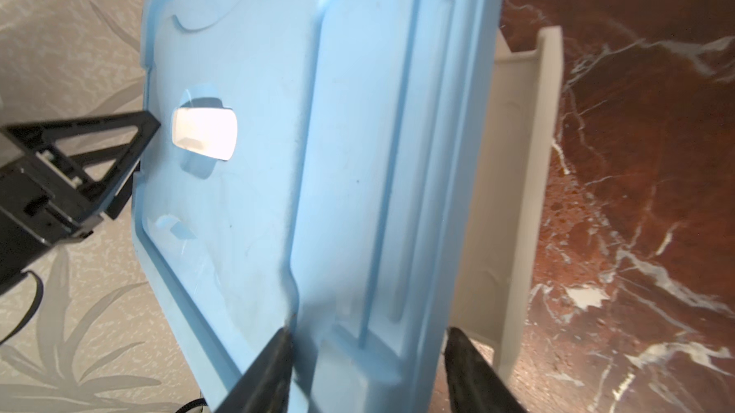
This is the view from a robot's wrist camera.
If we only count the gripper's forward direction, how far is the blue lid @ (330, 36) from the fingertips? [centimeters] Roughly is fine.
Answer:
4 cm ahead.
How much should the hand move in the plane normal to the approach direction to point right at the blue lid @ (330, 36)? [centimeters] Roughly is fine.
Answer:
The gripper should go 1 cm to the left and 9 cm up.
